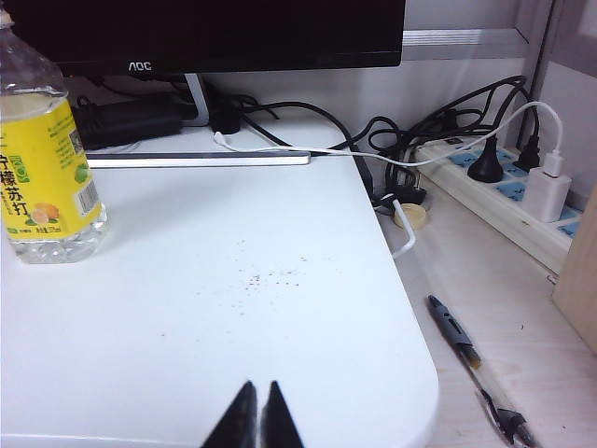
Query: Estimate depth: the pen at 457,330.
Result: 31.3 centimetres
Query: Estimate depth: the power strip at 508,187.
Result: 45.0 centimetres
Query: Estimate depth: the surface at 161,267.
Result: 29.9 centimetres
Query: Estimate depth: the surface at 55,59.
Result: 43.8 centimetres
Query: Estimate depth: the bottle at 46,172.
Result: 27.3 centimetres
